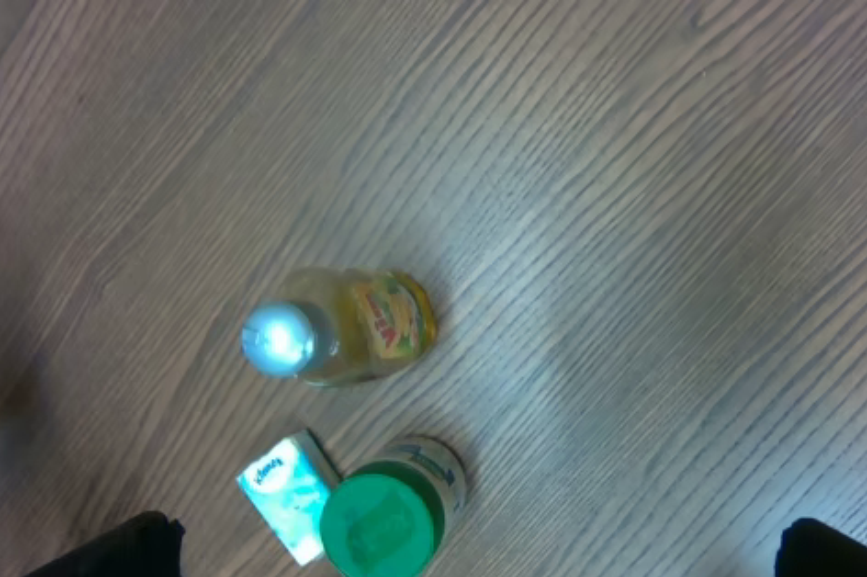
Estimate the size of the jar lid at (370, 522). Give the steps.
Actual span: about 6.4 cm
Edge pixels: (337, 489), (421, 572)
Span in the image = sqrt((421 - 337)^2 + (572 - 489)^2) = 118 px
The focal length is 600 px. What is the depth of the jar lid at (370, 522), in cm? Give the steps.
Distance from the camera = focal length * actual span / span in the image = 600 * 6.4 / 118 = 32.5 cm
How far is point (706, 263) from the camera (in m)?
0.366
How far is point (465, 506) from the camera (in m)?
0.403
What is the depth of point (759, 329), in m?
0.363
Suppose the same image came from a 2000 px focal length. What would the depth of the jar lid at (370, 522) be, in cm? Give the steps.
Distance from the camera = focal length * actual span / span in the image = 2000 * 6.4 / 118 = 108.5 cm
